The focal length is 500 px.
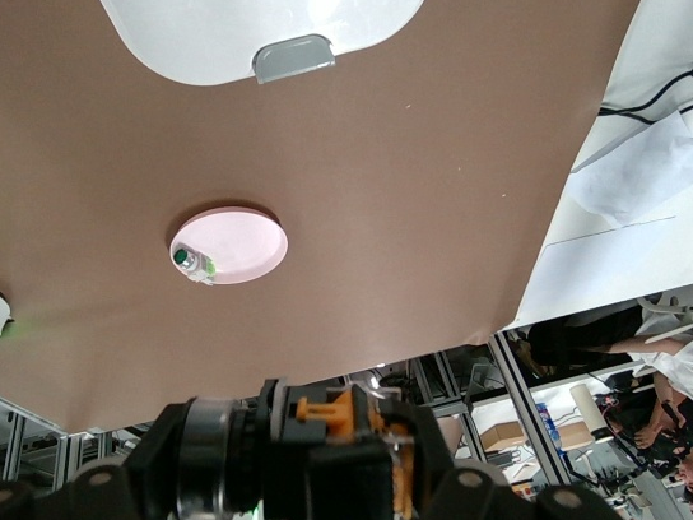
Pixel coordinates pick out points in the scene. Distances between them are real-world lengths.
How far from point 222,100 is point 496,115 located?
0.38 meters

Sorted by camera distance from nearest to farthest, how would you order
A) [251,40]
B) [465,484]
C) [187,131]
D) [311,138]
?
[465,484] < [251,40] < [187,131] < [311,138]

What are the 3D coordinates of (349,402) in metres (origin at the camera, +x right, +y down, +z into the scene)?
(0.001, 0.039, 0.137)

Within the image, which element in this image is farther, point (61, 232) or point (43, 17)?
point (61, 232)

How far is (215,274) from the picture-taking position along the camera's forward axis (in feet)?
2.71

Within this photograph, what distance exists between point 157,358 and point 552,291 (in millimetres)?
934

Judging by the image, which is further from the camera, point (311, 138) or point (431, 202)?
point (431, 202)

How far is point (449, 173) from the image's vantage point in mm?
774

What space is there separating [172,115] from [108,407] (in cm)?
88.3

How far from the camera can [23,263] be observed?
0.71m

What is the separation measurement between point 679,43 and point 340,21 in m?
0.56

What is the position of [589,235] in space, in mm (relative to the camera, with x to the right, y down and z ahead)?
(505, -52, 1041)

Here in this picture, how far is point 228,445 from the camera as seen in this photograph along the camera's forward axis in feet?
0.42

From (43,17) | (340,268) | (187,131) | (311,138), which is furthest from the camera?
(340,268)

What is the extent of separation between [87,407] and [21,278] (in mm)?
536

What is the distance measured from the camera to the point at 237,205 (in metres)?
0.72

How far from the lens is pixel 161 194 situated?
66.8 centimetres

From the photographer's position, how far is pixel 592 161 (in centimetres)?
84.1

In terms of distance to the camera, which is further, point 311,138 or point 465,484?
point 311,138

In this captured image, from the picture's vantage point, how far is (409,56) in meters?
0.59

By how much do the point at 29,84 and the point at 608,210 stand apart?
963 millimetres

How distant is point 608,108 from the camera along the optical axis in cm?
74.4

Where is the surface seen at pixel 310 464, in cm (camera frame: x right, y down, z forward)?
(-0.9, 4.9, 11.8)
